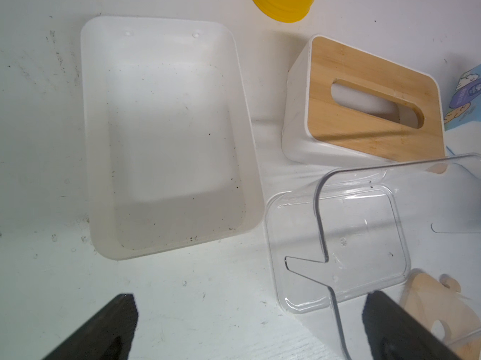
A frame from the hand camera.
What's the spacing between the jaw tips and the white tray @ (175,193)?
Answer: 15.8 cm
